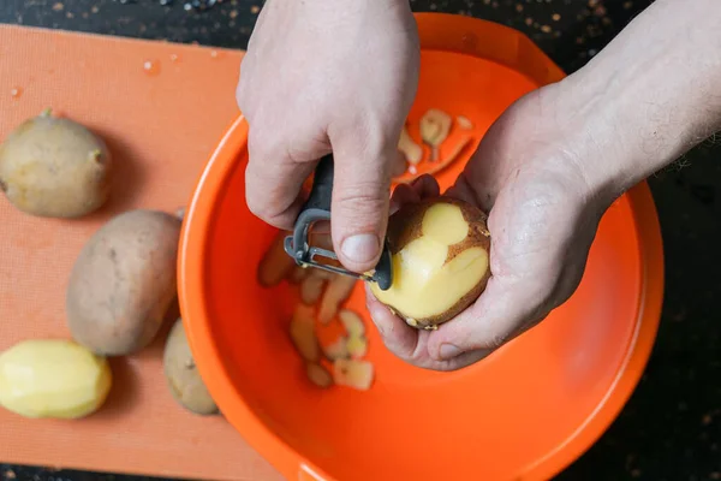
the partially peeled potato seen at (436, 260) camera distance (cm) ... 53.6
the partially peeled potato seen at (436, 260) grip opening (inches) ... 2.3
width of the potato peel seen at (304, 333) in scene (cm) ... 1.6
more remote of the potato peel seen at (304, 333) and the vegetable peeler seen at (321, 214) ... potato peel
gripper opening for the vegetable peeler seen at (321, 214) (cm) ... 6.2
